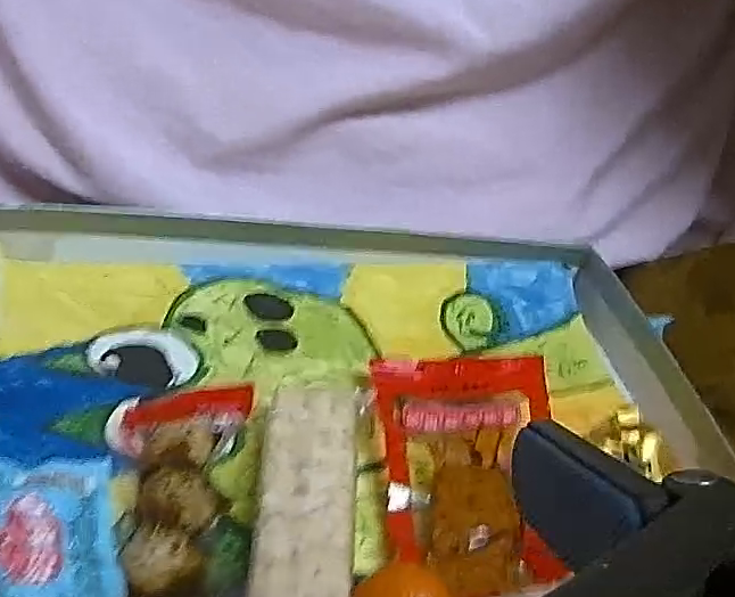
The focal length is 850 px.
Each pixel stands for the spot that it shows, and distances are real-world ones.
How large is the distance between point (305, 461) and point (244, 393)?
0.156ft

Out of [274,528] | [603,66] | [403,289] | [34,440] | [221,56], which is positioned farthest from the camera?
[603,66]

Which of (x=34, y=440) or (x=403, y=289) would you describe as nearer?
(x=34, y=440)

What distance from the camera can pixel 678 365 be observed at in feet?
1.39

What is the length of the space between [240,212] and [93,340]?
0.11 meters

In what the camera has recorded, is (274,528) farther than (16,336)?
No

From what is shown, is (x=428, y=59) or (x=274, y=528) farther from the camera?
(x=428, y=59)

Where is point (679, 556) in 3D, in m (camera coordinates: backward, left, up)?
(-0.084, -0.034, -0.028)

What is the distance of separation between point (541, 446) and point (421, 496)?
21.1 centimetres

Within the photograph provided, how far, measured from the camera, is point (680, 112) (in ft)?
1.71

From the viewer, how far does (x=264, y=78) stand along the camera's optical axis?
428 mm

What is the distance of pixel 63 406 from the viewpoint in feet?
1.14

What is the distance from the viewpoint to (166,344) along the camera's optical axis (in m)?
0.39

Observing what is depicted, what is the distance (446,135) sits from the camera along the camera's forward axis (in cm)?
47.3

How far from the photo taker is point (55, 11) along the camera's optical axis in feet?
1.26

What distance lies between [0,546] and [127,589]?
47 mm

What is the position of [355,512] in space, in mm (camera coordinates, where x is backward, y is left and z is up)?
(-305, 3, -78)

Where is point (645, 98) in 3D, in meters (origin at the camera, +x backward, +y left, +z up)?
(-0.510, -0.179, 0.122)

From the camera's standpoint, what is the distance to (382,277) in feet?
1.50

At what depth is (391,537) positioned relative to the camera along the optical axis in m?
0.32

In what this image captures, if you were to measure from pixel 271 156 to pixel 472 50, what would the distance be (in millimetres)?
123

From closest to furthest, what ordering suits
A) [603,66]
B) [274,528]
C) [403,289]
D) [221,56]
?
1. [274,528]
2. [221,56]
3. [403,289]
4. [603,66]

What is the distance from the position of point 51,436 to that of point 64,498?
4.6cm
